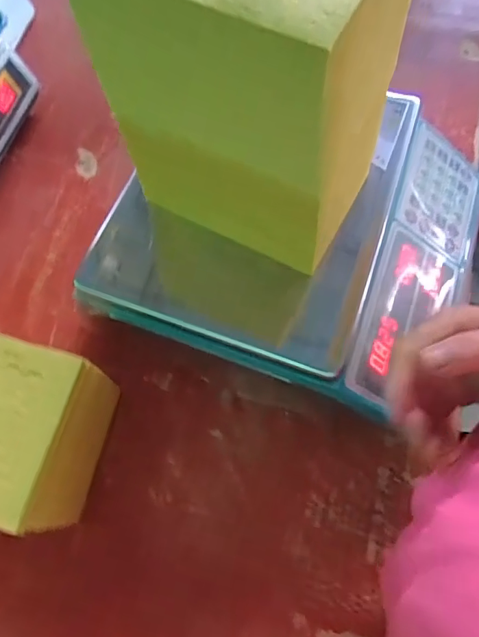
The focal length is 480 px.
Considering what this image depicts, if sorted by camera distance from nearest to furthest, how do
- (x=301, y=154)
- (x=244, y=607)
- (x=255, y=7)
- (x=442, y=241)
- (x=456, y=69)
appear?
(x=255, y=7) < (x=301, y=154) < (x=244, y=607) < (x=442, y=241) < (x=456, y=69)

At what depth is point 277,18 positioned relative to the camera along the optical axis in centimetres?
20.1

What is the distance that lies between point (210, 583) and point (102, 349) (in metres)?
0.222

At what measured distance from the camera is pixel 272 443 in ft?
1.430

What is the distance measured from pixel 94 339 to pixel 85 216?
0.154m

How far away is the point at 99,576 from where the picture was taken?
1.315 ft

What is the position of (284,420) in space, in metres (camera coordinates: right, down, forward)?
(0.040, 0.092, 0.440)

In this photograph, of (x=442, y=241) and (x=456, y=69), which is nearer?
(x=442, y=241)

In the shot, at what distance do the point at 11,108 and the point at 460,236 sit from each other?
51.6 cm

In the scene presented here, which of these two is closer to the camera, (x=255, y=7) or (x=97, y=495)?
(x=255, y=7)

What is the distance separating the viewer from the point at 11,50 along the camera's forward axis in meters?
0.527

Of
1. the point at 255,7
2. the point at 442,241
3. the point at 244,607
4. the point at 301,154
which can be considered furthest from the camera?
the point at 442,241

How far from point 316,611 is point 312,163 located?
33.9 centimetres

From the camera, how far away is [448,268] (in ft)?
1.499

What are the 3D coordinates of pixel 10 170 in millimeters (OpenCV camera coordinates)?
(-278, -181, 559)

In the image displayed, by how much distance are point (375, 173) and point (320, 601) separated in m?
0.360

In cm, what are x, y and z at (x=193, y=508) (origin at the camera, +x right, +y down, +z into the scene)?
(-4.0, 16.2, 41.6)

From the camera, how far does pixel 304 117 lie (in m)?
0.251

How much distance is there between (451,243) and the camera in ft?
1.520

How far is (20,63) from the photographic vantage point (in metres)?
0.539

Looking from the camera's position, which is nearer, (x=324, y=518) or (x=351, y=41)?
(x=351, y=41)

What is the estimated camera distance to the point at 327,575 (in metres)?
0.398

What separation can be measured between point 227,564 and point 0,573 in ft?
0.616
